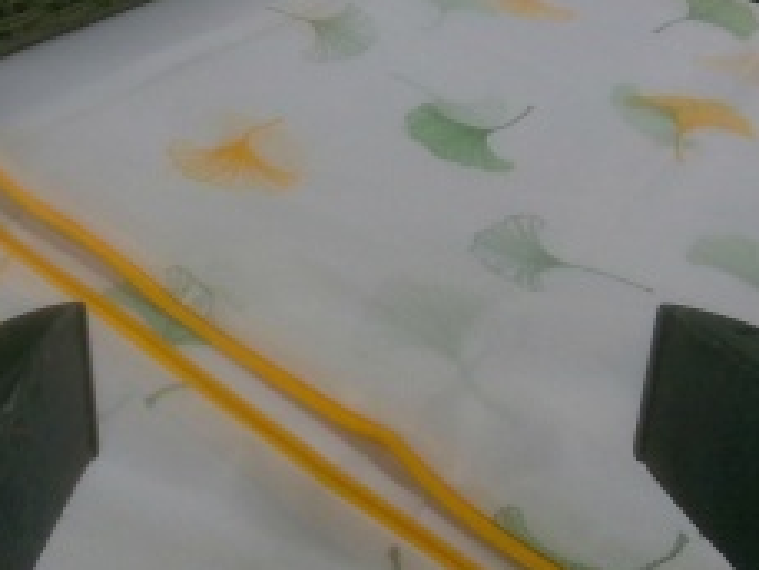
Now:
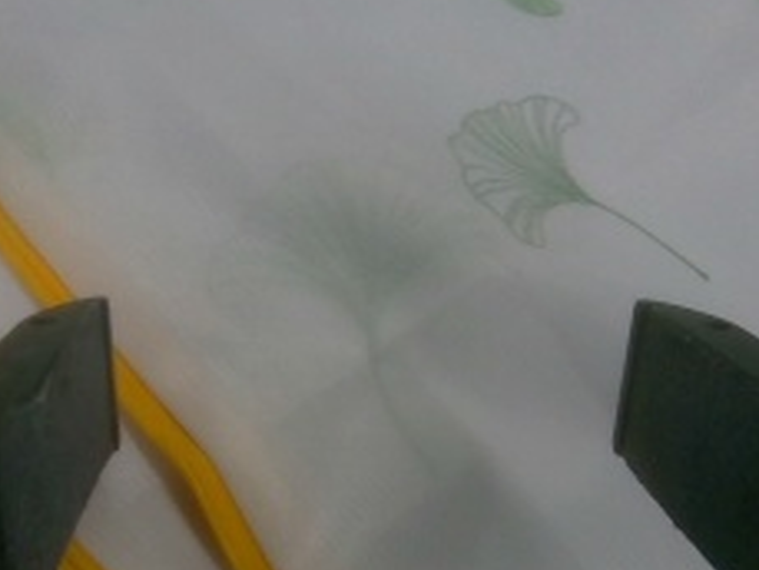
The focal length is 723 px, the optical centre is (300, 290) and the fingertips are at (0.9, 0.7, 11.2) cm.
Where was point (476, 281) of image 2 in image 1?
[510, 319]
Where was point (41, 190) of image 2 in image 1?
[247, 323]
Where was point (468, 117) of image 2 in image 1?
[476, 235]
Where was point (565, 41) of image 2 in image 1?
[521, 181]
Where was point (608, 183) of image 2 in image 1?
[573, 253]
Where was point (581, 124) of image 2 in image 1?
[546, 225]
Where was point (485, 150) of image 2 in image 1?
[492, 250]
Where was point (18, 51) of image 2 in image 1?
[211, 256]
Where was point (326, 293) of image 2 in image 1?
[425, 342]
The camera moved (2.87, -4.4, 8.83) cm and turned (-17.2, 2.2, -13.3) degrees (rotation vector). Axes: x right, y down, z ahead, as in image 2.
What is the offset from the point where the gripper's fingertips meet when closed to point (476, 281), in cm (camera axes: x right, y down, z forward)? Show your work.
Same point in image 1: (510, 319)
Lens distortion: small
Corrected for the turn = (510, 319) rotated by (17.2, -2.2, 13.3) degrees = (498, 146)
Shift in y = 146 - 281 = -135 px
Pixels from centre = 146 - 290 = -144 px
Depth = (focal length * move down - pixels from centre * move ahead) / shift = (723 * (-4.4) - (-144) * 8.83) / (-135) = (-3181.2 - (-1271.52)) / (-135) = -1909.68 / (-135) = 14.1 cm
Right of the camera = (x - centre x) * depth / focal length = (476 - 300) * 14.1 / 723 = 3.4 cm
Down from the camera = (y - centre y) * depth / focal length = (281 - 290) * 14.1 / 723 = -0.2 cm
Offset = (right, down, depth) - fingertips = (3.4, -0.2, 14.1) - (0.9, 0.7, 11.2) = (2.5, -0.9, 2.9) cm
Would the fingertips close on that exact spot? no
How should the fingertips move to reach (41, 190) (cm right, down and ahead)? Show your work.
Same point in image 1: (247, 323)
Lens distortion: small
Corrected for the turn = (247, 323) rotated by (17.2, -2.2, 13.3) degrees = (236, 86)
Shift in x = 236 - 41 = 195 px
Pixels from centre = 236 - 300 = -64 px
Depth = (focal length * move right - pixels from centre * move ahead) / shift = (723 * 2.87 - (-64) * 8.83) / 195 = (2075.01 - (-565.12)) / 195 = 2640.13 / 195 = 13.5 cm
Right of the camera = (x - centre x) * depth / focal length = (41 - 300) * 13.5 / 723 = -4.8 cm
Down from the camera = (y - centre y) * depth / focal length = (190 - 290) * 13.5 / 723 = -1.9 cm
Offset = (right, down, depth) - fingertips = (-4.8, -1.9, 13.5) - (0.9, 0.7, 11.2) = (-5.7, -2.6, 2.3) cm
Would the fingertips close on that exact spot? no
